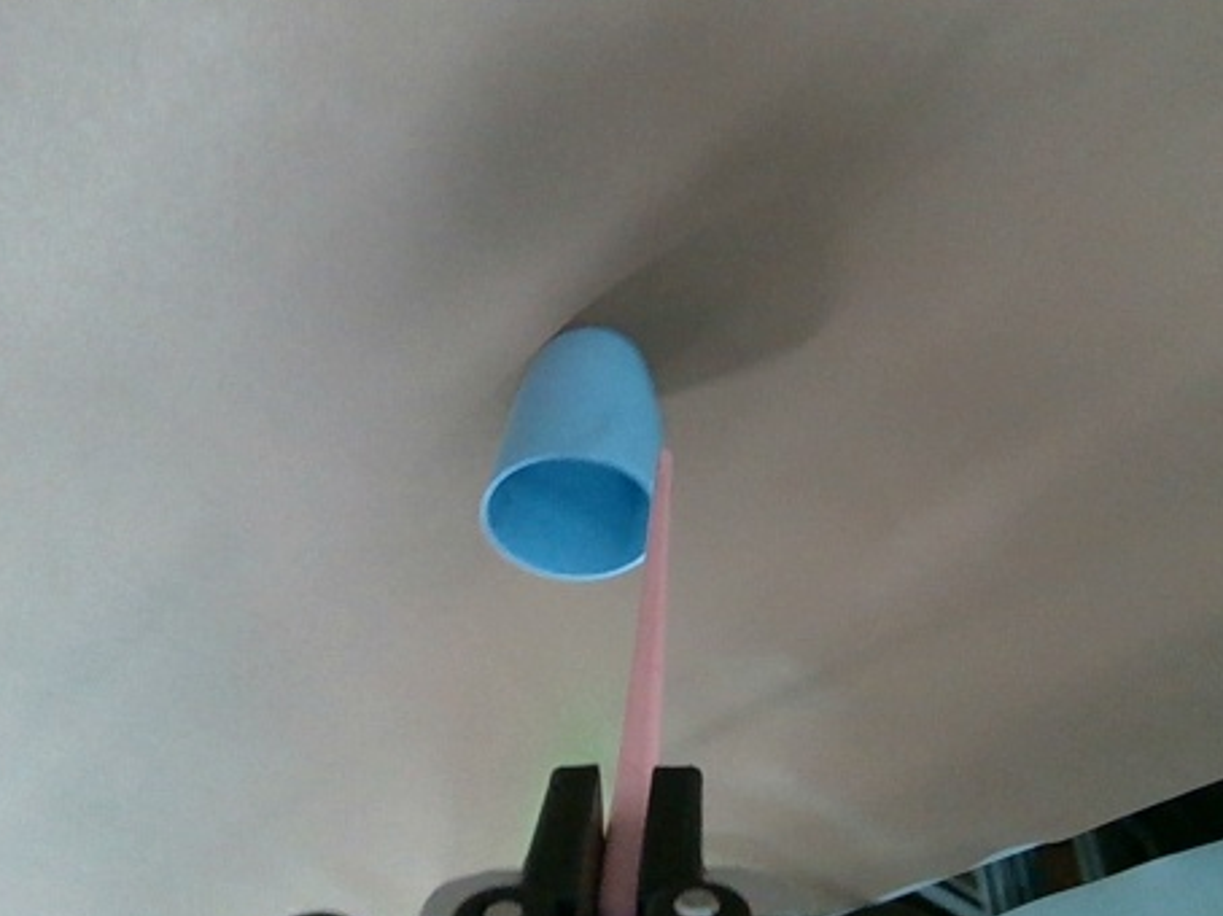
Quick one: is the blue cup under 6 inches wide? True or false?
Answer: true
Please tell me how long the blue cup is. (Unit: inches) Number only.
Answer: 4.8
